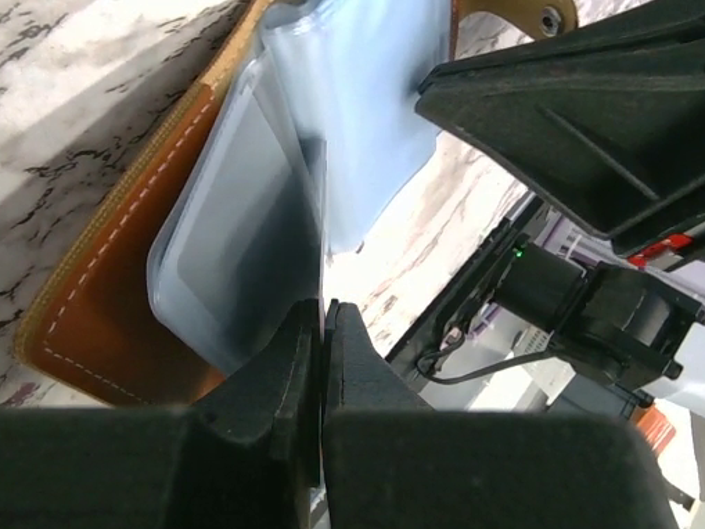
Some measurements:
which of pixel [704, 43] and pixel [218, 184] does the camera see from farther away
pixel [704, 43]
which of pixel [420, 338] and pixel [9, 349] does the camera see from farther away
pixel [420, 338]
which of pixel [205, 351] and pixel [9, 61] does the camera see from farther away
pixel [205, 351]
